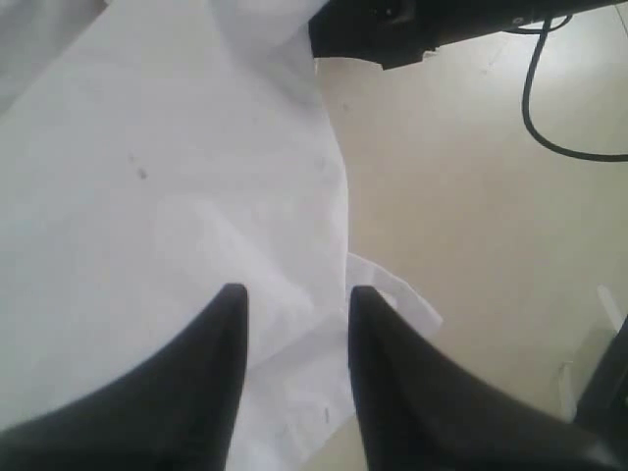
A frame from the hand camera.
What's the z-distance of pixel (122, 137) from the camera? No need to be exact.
26 centimeters
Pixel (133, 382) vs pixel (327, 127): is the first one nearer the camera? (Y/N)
Y
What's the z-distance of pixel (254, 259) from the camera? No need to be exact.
29 centimeters
